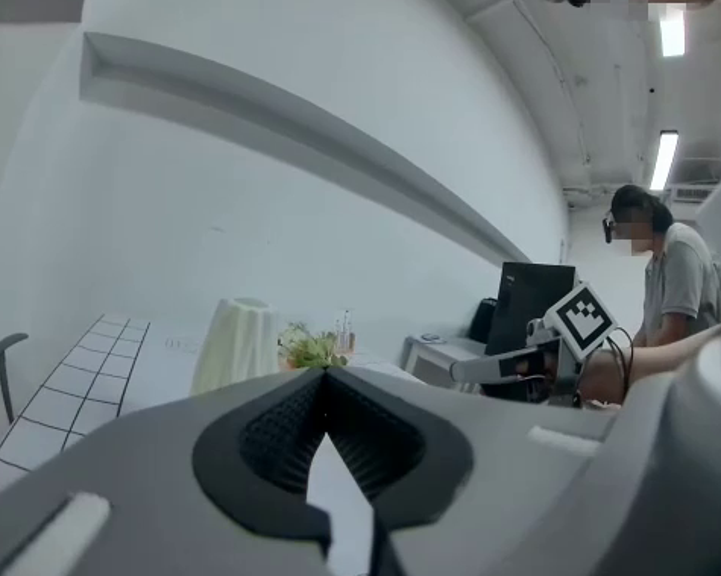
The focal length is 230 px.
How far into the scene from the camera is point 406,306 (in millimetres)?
1178

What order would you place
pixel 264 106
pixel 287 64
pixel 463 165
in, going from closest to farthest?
1. pixel 287 64
2. pixel 264 106
3. pixel 463 165

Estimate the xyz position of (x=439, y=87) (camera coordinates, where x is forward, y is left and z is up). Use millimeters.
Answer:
(871, -433, 977)

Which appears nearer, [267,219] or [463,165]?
[267,219]

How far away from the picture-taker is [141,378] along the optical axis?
0.868 feet

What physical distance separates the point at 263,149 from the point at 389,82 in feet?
1.878

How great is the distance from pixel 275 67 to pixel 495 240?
1741 millimetres

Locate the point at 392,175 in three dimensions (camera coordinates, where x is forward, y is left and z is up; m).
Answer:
(0.951, -0.154, 0.503)

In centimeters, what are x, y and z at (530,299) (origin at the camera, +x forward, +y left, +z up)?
(98.2, -80.0, -7.1)

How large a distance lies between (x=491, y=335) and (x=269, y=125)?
4.435ft

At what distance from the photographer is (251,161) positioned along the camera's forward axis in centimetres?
61.2

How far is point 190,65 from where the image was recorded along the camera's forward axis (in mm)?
349

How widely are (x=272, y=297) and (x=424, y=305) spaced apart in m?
0.836

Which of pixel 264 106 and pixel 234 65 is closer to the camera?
pixel 234 65

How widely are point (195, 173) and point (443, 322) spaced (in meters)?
1.469

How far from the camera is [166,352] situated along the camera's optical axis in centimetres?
36.5

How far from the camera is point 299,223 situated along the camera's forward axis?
0.760 m

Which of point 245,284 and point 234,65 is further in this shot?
point 245,284

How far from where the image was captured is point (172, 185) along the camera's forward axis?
489 millimetres

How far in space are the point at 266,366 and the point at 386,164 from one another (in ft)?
3.061

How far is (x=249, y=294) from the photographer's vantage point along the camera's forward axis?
704 mm

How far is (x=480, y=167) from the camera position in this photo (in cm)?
115.8

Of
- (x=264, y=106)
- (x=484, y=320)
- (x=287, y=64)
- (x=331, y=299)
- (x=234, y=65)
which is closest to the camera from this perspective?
(x=234, y=65)
